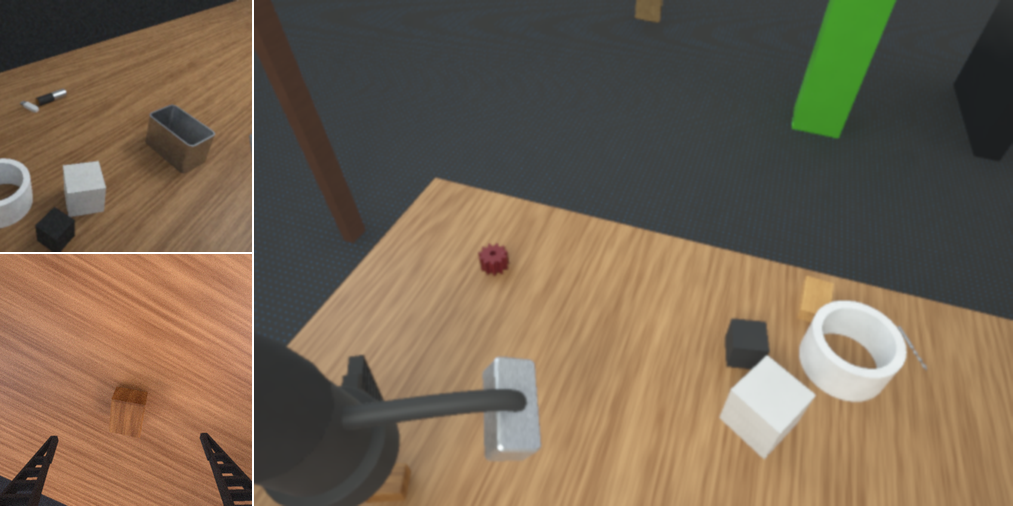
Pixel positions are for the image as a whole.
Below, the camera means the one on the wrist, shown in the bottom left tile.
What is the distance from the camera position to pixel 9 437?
233 mm

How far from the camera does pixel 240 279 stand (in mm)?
128

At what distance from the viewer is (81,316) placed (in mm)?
156

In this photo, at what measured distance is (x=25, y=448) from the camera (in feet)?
0.78

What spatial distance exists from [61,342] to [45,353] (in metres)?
0.02

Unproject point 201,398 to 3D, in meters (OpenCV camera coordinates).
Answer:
(0.057, 0.014, 0.171)

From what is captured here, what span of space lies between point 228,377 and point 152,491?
0.15 m

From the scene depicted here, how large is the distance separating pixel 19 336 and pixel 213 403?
0.15 meters

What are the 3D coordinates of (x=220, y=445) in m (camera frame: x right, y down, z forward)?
(0.080, 0.055, 0.190)

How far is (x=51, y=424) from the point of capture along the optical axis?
0.21m

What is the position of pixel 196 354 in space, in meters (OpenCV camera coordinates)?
(0.048, -0.018, 0.155)

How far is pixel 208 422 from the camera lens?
18.1 cm

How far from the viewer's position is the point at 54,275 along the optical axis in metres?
0.15

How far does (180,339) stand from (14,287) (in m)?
0.12

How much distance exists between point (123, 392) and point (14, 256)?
0.373ft

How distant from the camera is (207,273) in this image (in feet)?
0.42

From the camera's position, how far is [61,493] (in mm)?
268
